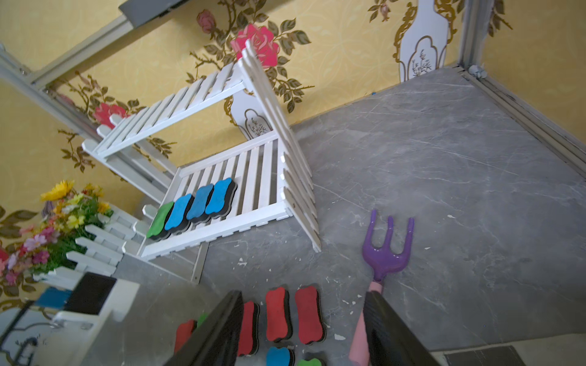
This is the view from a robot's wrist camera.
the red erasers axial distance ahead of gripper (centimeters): 13.3
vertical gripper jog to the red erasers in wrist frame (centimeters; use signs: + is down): 21.5
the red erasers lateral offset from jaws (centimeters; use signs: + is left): -1.2
